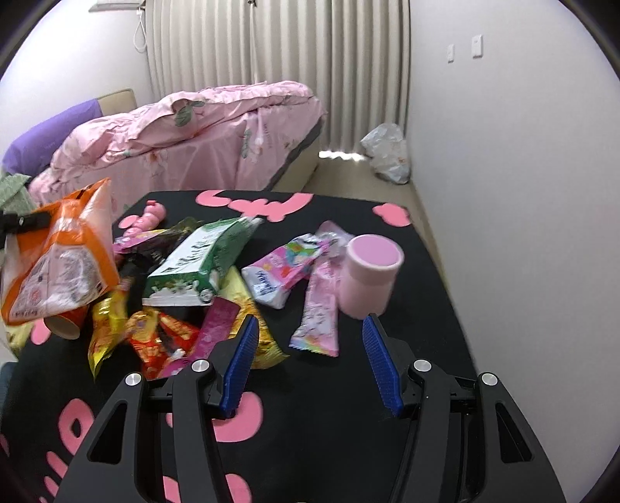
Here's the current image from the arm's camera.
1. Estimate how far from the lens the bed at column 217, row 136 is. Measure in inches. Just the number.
19.3
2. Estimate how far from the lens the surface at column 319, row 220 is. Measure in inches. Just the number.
14.1
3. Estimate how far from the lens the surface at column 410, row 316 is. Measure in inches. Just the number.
9.0
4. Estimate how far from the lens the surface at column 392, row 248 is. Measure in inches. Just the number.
8.1
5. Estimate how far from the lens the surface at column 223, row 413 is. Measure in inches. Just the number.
2.4
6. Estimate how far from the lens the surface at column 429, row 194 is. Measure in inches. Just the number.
46.6
